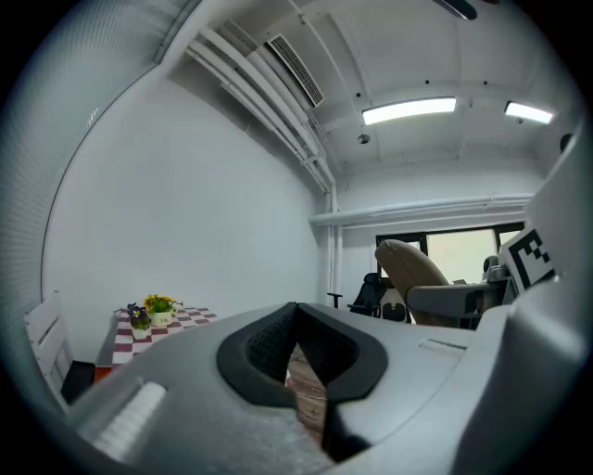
Input: Compare the depth of the spot at pixel (351,161) and the spot at pixel (251,284); which is closer to the camera? Reply in plain English.
Output: When the spot at pixel (351,161) and the spot at pixel (251,284) are compared by distance to the camera, the closer is the spot at pixel (251,284).
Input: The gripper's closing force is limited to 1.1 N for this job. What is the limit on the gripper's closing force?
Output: The closing force is limited to 1.1 N.
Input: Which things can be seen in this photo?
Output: Gripper, potted flowers, table, chairs, pipes, ceiling lights, air vent, windows, black-and-white marker.
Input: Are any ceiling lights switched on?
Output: Yes, they are lit.
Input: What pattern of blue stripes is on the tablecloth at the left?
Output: It's checkered, not blue-striped.
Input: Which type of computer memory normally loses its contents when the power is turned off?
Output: RAM normally loses its contents when the power is turned off.
Input: Is the table at (181,318) set back farther from the camera than the spot at pixel (279,284)? Yes or no?
Output: no
